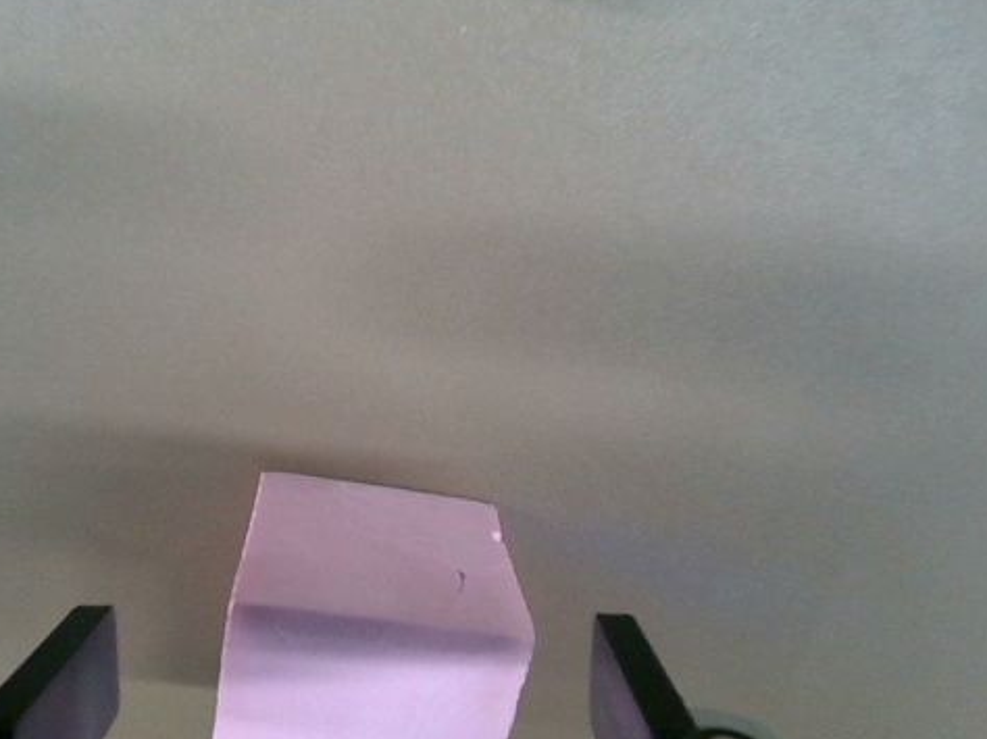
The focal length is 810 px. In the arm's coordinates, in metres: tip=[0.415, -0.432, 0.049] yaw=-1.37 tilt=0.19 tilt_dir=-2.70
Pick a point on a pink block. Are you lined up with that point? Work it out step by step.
Pink block: at (380, 635)
Going straight down, the gripper lands at: (355, 653)
Offset right in the picture ≈ 0.006 m
Offset up in the picture ≈ 0.007 m
Picture right, in the arm's axes = (cos(yaw), sin(yaw)) = (cos(-1.37), sin(-1.37)) = (0.199, -0.980)
Picture up, in the arm's axes = (-sin(yaw), cos(yaw)) = (0.980, 0.199)
Move = offset right × picture right + offset up × picture up = 0.006 × (0.199, -0.980) + 0.007 × (0.980, 0.199) = (0.008, -0.004) m
Target = tip + move = (0.415, -0.432) + (0.008, -0.004) = (0.423, -0.436) m
Length of the move = √(0.008² + (-0.004)²) = 0.009 m
Lined up (within 0.02 m)? 0.009 < 0.02, so yes
